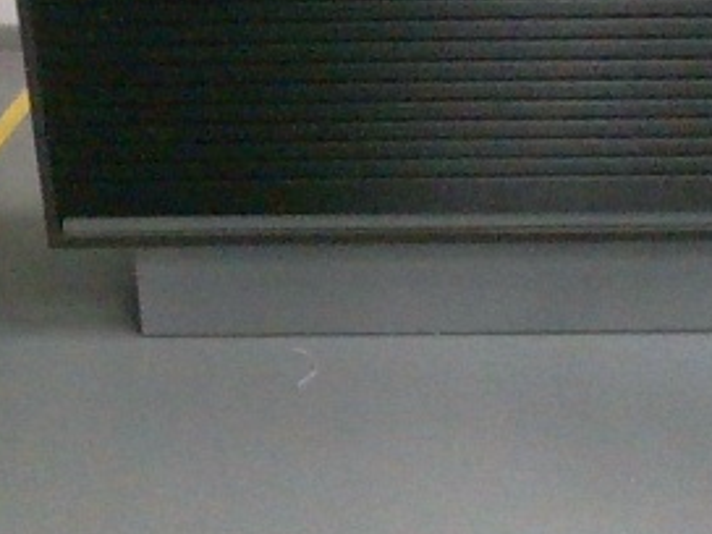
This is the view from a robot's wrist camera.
From the viewpoint of this photo, point (x=430, y=45) is 126 centimeters away.
The distance from the camera to point (x=574, y=124) is 130 centimeters.
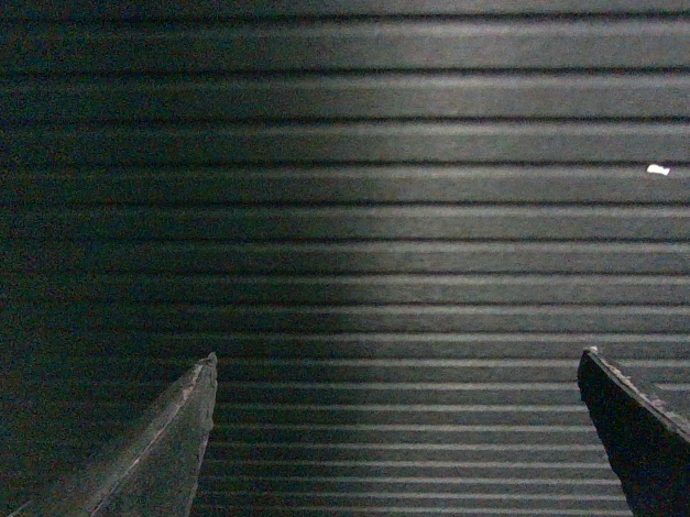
From the viewpoint of this photo, point (x=154, y=425) is 8 centimeters away.
The distance from the camera to point (x=591, y=394) is 9 centimeters.
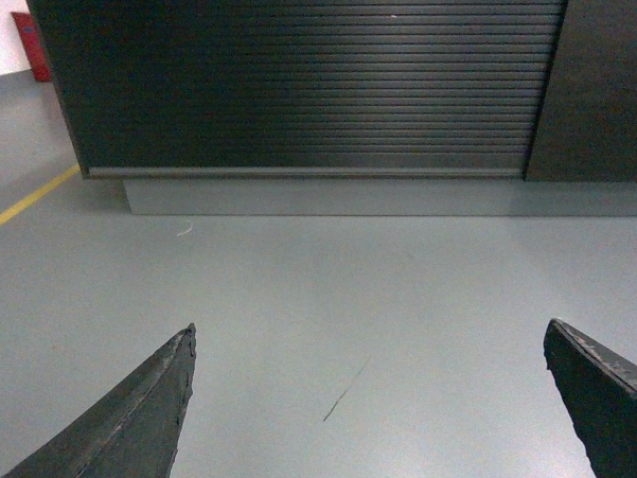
From the viewpoint of this photo, point (x=515, y=122) is 117 centimeters away.
The distance from the camera to point (x=379, y=156) is 126 centimeters.
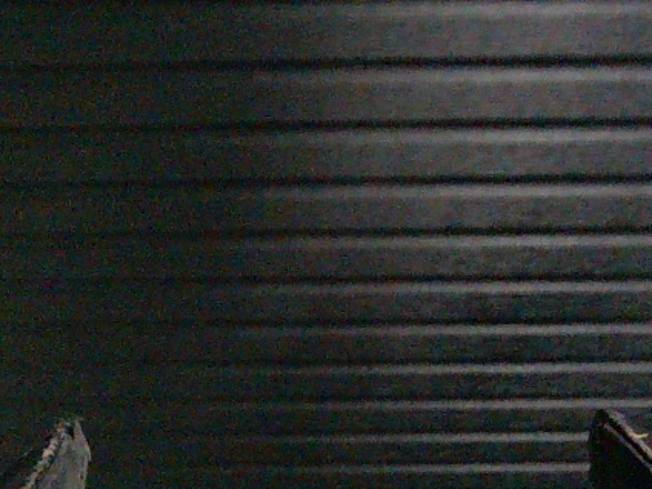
From the viewpoint of this photo, point (x=223, y=485) is 32 centimeters away.
The distance from the camera to point (x=548, y=405) is 31 centimeters.
